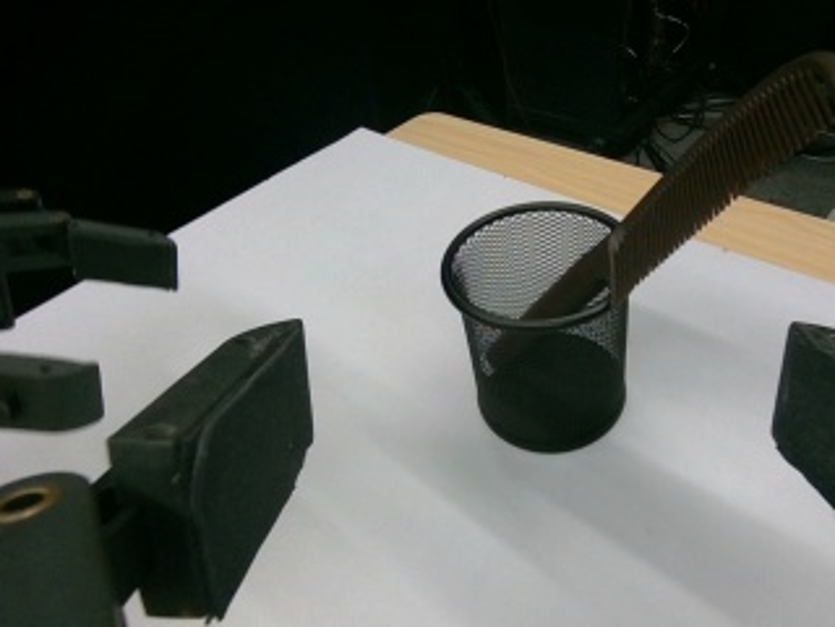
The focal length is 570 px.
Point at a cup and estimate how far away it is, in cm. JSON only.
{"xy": [551, 393], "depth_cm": 26.3}
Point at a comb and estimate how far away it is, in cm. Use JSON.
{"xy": [791, 108], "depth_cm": 17.5}
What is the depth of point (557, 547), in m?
0.260
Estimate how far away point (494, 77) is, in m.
1.579
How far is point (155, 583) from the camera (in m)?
0.064
